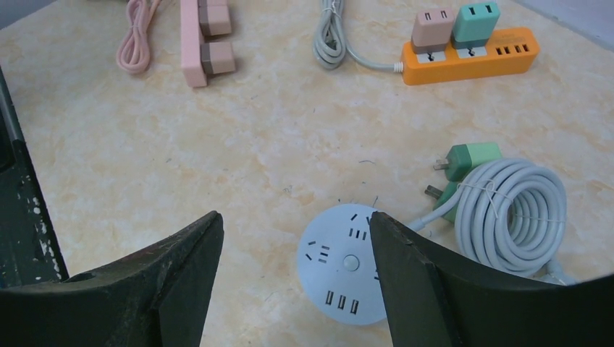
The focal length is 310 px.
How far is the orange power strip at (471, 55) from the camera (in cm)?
36.7
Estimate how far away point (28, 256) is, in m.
0.380
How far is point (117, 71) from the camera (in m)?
0.509
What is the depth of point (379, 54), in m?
0.446
